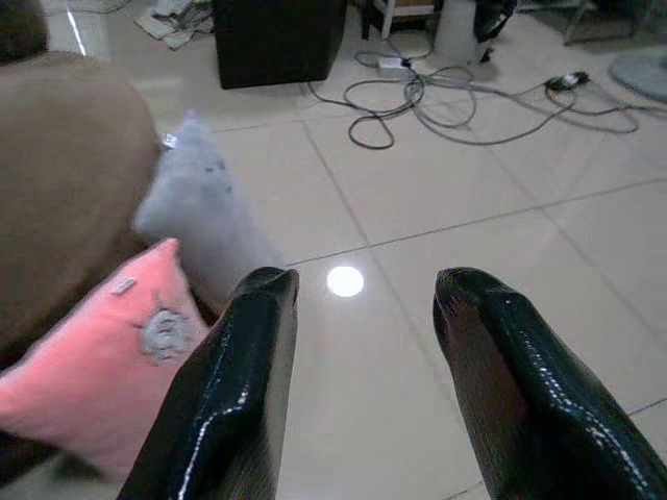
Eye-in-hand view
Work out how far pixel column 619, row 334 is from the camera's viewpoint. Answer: The depth is 37.5 inches.
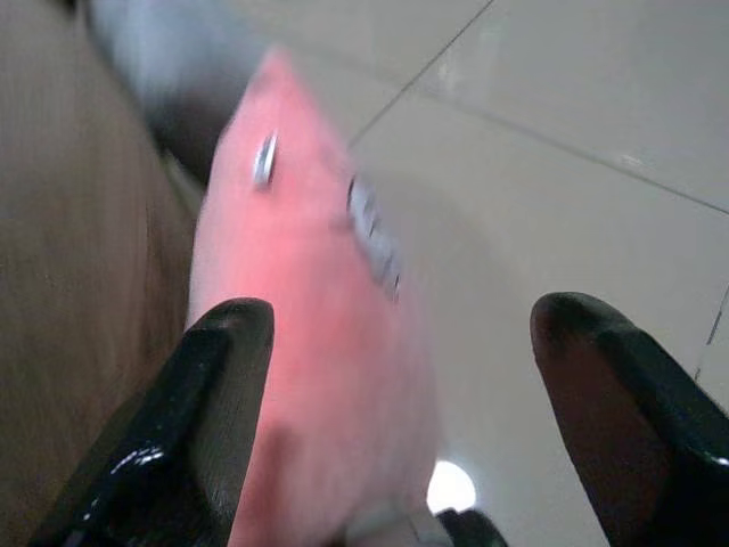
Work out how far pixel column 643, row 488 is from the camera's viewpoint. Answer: The depth is 2.6 inches.
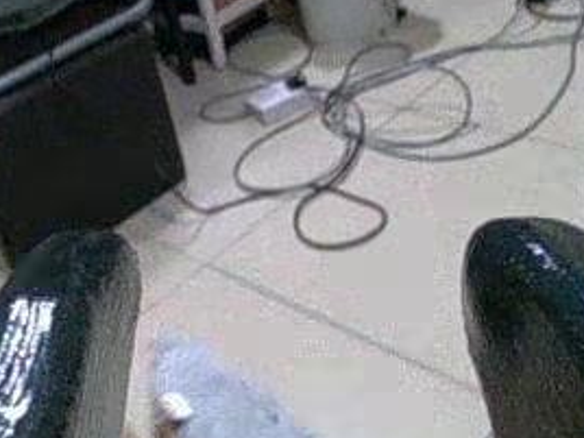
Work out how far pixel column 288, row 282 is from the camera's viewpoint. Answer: The depth is 52.6 inches.
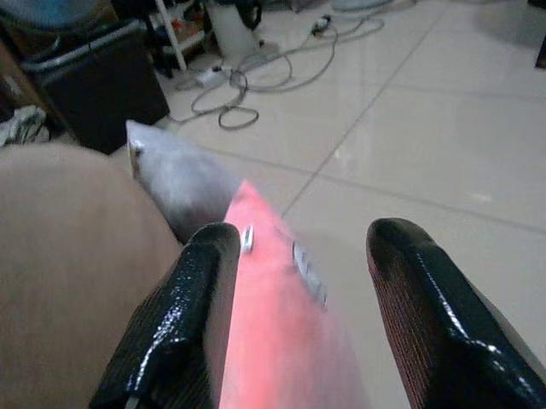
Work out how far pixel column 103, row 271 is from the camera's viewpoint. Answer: The depth is 12.7 inches.
